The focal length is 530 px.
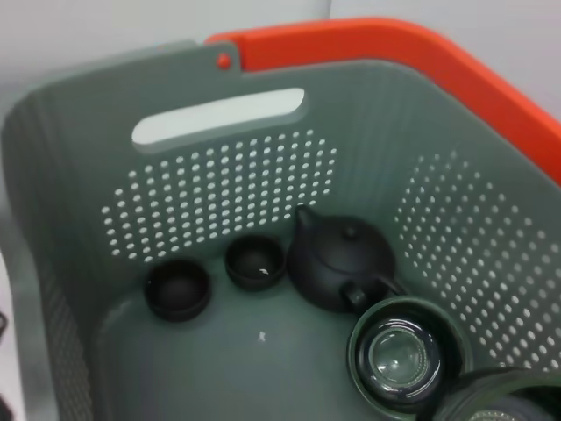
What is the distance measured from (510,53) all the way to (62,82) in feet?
0.943

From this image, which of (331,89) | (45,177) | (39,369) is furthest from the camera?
(331,89)

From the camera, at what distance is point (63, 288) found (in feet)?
0.974

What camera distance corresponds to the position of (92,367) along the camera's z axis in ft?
1.115

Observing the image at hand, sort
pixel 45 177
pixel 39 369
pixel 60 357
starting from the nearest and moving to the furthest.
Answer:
pixel 39 369 → pixel 60 357 → pixel 45 177

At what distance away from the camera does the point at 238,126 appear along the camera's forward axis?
0.331 metres

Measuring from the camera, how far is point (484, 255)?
31.6cm

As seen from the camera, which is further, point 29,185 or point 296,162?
point 296,162

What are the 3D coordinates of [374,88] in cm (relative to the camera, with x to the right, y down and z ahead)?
(5.5, -7.8, 32.9)

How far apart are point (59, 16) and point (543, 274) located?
1.534ft

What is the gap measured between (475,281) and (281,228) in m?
0.146

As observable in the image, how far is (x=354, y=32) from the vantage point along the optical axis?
0.313m

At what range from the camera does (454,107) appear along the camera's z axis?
308 millimetres

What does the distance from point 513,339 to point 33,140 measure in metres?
0.281

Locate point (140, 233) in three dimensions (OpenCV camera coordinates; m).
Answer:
(-0.096, 0.013, 0.353)

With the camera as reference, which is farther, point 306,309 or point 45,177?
point 306,309

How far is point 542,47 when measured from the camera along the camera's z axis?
0.349 meters

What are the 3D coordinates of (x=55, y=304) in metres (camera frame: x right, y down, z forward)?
(-0.111, 0.044, 0.259)

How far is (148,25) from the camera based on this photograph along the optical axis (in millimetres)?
538

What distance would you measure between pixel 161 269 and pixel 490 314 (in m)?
0.221

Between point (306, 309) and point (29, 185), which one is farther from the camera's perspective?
point (306, 309)

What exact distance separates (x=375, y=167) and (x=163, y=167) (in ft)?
0.475

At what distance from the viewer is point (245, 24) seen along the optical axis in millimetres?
569
